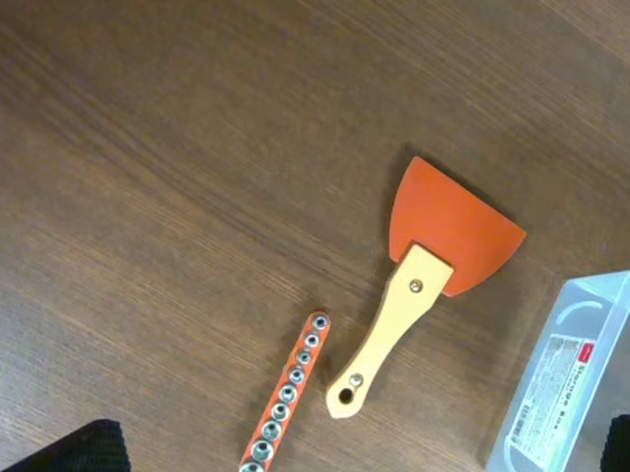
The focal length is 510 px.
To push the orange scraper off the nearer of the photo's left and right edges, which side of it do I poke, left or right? left
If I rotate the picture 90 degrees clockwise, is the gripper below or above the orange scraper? above
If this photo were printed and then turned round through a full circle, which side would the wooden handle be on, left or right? right
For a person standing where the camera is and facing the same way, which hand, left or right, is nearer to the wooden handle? right
